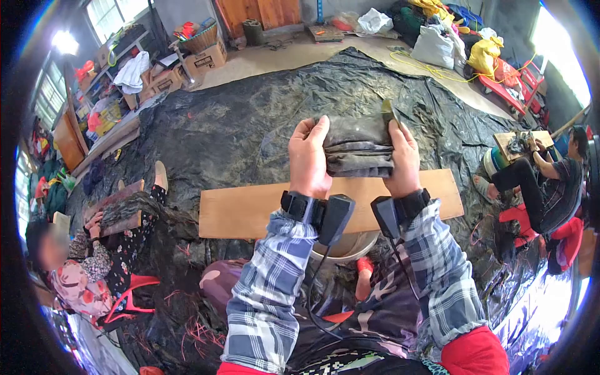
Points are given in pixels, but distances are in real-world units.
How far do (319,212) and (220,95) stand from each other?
1625 mm

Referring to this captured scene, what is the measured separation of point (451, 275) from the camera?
0.226 m

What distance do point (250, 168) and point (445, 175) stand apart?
978mm

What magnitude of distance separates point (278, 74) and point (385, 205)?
64.12 inches

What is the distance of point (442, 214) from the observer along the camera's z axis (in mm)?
513

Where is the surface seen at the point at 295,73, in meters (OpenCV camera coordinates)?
(-0.115, -0.954, 1.446)

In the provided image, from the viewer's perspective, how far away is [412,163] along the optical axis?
0.858 ft

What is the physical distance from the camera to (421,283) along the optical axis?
0.266 meters

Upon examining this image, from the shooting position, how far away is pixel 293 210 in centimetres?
24.9

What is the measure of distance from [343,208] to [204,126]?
4.673 ft

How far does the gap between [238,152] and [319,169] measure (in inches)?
39.48

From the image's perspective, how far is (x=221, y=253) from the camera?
2.863ft

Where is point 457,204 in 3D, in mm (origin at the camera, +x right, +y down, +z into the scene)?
(524, 70, 526)

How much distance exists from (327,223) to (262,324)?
0.174 meters

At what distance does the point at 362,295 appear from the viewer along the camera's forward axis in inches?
26.97

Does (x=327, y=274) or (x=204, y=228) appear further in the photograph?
(x=327, y=274)

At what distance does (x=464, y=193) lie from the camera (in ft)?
3.040

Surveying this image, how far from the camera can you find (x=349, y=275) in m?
0.819

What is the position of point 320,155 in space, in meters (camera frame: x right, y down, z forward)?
(0.015, -0.040, 0.259)
